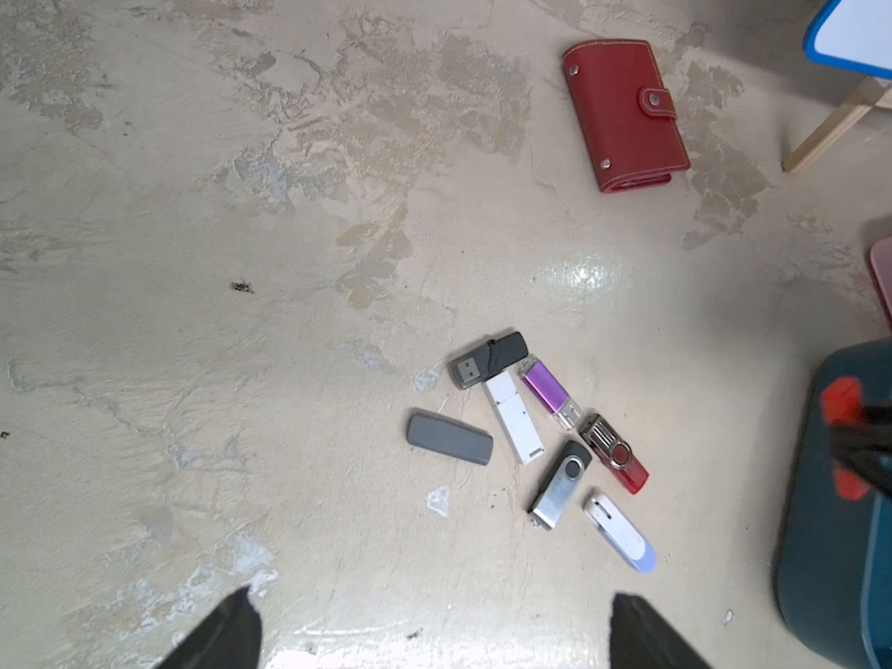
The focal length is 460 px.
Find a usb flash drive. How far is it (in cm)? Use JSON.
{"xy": [503, 393], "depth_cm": 29.7}
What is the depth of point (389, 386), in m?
0.285
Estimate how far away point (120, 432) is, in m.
0.242
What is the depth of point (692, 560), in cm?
32.4
